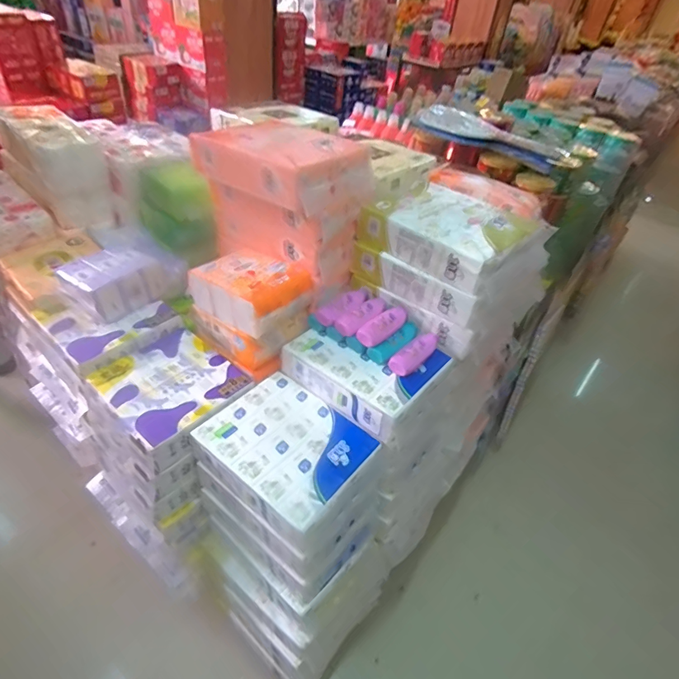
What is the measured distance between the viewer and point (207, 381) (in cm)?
99.9

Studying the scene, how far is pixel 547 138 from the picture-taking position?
173.6 cm

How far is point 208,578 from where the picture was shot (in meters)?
1.11

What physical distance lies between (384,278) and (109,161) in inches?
36.16

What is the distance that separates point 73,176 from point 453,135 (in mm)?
1231

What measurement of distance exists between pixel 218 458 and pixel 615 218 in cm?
244.4

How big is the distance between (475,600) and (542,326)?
3.547 feet

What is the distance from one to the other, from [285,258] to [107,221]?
0.67 metres

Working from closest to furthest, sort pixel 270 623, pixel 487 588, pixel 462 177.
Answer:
1. pixel 270 623
2. pixel 462 177
3. pixel 487 588

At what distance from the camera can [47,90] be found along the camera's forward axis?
217.1 centimetres

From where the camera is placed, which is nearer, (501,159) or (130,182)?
(130,182)

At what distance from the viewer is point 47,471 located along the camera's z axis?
5.565ft

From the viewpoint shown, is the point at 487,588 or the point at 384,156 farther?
the point at 487,588

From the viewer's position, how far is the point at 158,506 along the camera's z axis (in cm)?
96.6

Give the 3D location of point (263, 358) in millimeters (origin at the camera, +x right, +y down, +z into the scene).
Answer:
(-182, 46, 1023)

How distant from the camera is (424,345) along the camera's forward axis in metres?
1.01

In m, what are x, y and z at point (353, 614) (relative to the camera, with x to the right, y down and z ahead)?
(0.036, 0.723, 1.124)

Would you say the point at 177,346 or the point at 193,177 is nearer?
the point at 177,346

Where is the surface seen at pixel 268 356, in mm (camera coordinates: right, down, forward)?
(-170, 41, 1027)

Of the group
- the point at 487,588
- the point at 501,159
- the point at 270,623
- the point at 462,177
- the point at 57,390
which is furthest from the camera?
the point at 487,588

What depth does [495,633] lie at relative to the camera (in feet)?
5.34

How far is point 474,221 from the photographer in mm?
1031

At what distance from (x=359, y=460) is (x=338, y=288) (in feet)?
1.52
